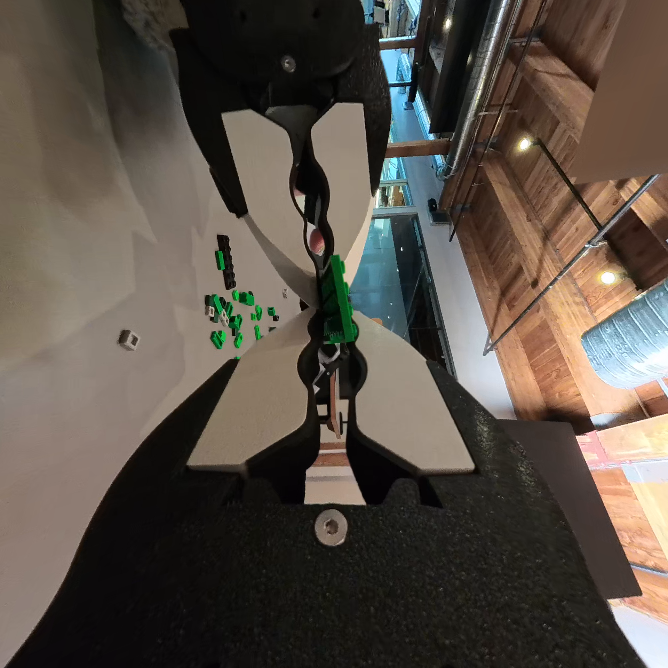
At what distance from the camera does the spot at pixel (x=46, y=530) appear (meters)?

It's 0.101 meters away.

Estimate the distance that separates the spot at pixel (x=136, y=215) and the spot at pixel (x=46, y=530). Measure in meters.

It comes to 0.144 meters.

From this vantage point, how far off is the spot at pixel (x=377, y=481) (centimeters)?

About 7.3 centimeters from the camera.

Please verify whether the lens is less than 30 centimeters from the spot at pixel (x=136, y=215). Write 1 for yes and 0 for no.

1

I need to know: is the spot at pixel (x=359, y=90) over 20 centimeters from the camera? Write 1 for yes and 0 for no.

0

